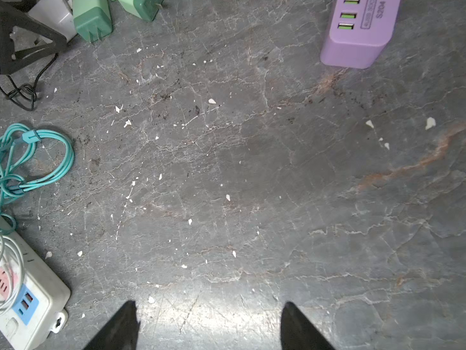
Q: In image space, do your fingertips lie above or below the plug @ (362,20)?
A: The fingertips appear below the plug @ (362,20) in the picture.
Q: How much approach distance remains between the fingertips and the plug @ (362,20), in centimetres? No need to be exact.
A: Measured along the approach axis, the fingertips are short of the plug @ (362,20) by 16 centimetres.
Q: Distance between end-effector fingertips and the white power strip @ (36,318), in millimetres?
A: The separation between the fingertips and the white power strip @ (36,318) measures 273 millimetres.
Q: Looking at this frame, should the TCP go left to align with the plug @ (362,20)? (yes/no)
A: no
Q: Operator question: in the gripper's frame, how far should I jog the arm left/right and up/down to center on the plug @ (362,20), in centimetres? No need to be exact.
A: The in-plane displacement from the gripper axis to the plug @ (362,20) amounts to 13 centimetres right and 12 centimetres up.
